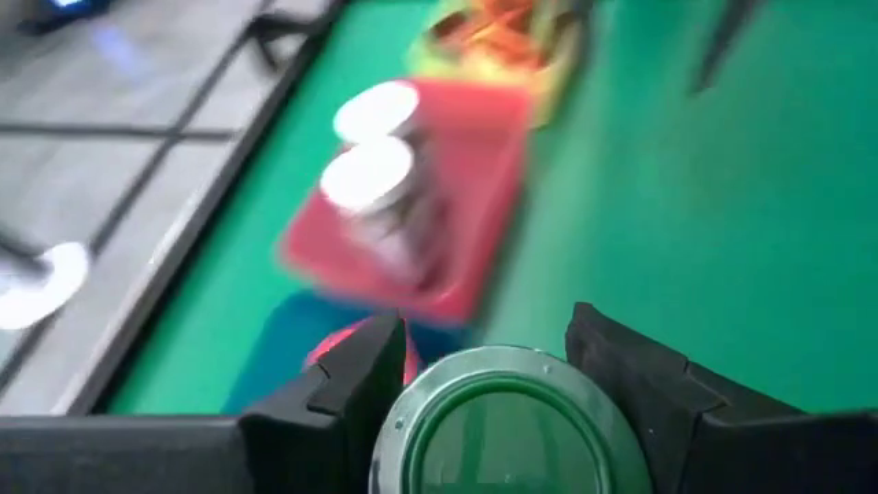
Say the depth of the green-lidded jar.
[1] 5.9 inches
[2] 2.9 inches
[3] 12.2 inches
[2]
Would a ruler show the lid at (364, 180) as wider than 1 inch?
[1] Yes
[2] No
[1]
If I'm looking through this camera, how far away is the lid at (364, 180)?
[1] 10.3 inches
[2] 21.3 inches
[3] 44.1 inches
[1]
Give the 3D distance separating the lid at (364, 180) and the green-lidded jar at (504, 424).
[1] 8.2 inches
[2] 12.1 inches
[1]
